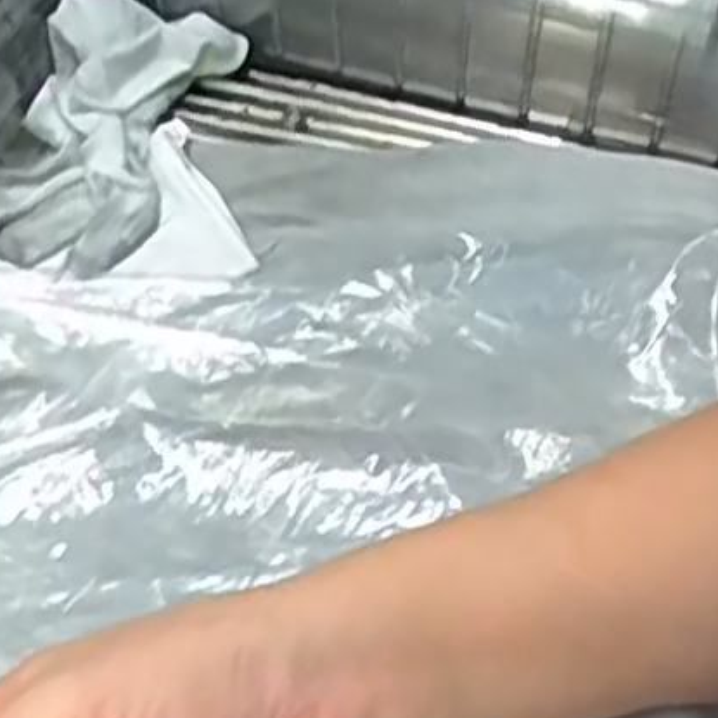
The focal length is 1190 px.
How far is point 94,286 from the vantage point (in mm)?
430

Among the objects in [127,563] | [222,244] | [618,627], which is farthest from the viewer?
[222,244]

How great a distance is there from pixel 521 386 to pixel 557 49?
16.6cm

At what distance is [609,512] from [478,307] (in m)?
0.131

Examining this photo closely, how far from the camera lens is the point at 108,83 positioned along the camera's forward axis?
0.489 metres

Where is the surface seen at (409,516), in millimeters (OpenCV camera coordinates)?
(16, 50, 379)

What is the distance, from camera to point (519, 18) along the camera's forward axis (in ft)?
1.566

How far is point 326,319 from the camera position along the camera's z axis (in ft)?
1.367

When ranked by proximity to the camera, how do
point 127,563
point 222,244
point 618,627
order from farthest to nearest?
point 222,244, point 127,563, point 618,627

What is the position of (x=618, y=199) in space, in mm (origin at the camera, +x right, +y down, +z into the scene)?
(102, -62, 461)

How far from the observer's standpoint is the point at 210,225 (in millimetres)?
465

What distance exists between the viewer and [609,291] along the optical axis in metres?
0.439

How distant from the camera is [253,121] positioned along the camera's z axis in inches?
20.26

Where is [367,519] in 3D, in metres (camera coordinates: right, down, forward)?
(0.003, 0.052, 0.380)

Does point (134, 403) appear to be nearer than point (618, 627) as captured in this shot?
No

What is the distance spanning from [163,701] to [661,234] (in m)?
0.289

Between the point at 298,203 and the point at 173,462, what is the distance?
126 millimetres

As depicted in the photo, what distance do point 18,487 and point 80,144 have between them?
156 mm

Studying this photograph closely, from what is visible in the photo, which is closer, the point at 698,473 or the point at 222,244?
the point at 698,473

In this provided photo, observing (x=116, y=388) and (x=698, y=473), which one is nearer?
(x=698, y=473)

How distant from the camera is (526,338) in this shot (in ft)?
1.375

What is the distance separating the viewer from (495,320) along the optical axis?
422 mm

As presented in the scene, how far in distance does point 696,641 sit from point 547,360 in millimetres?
129
